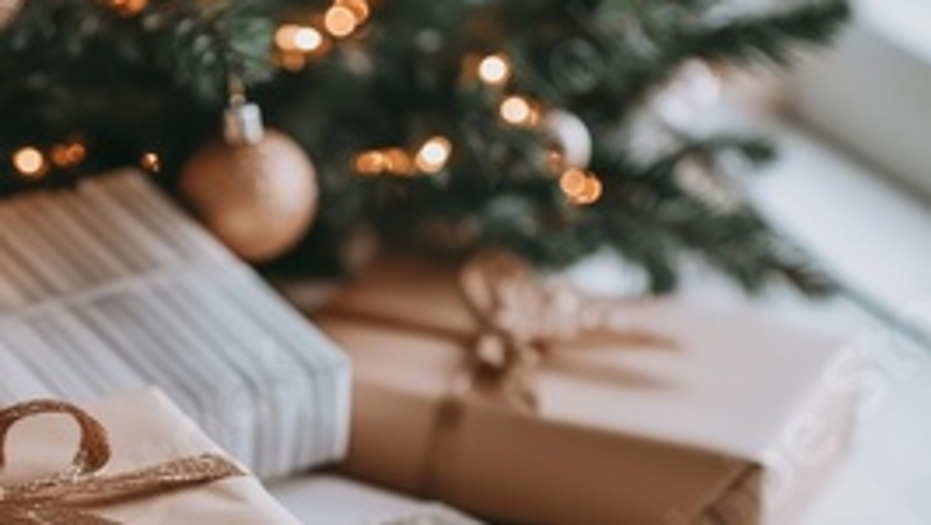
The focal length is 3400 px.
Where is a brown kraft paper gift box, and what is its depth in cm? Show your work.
Position in the image: (600, 421)
Edges: (355, 379), (838, 456)
Apparent span = √((838 - 355)² + (456 - 379)²) = 489 px
Physical span ≈ 21.0 cm
Distance = focal length · physical span / apparent span = 3400 · 21.0 / 489 = 146.0 cm
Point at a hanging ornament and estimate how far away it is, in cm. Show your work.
Position in the image: (253, 187)
Edges: (232, 99), (281, 253)
Apparent span = √((281 - 232)² + (253 - 99)²) = 162 px
Physical span ≈ 7.2 cm
Distance = focal length · physical span / apparent span = 3400 · 7.2 / 162 = 151.1 cm
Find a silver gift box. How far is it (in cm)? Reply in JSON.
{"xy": [96, 323], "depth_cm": 146.7}
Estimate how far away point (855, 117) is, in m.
1.815
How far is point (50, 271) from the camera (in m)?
1.489
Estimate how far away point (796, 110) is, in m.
1.871
